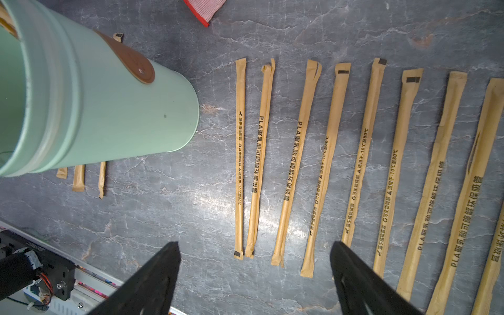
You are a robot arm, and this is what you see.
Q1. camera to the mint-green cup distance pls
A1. 107 mm

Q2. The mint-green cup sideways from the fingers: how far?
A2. Left 106 mm

